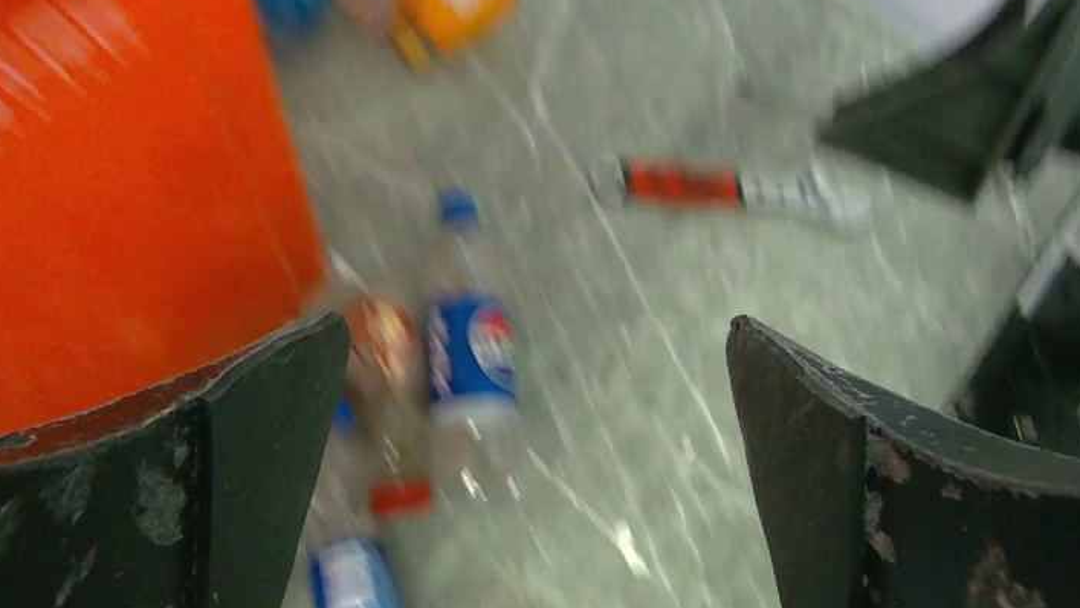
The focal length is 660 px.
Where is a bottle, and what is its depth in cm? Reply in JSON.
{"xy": [471, 359], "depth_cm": 44.1}
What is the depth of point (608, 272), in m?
0.546
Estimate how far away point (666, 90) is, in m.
0.644
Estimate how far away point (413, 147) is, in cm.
57.9
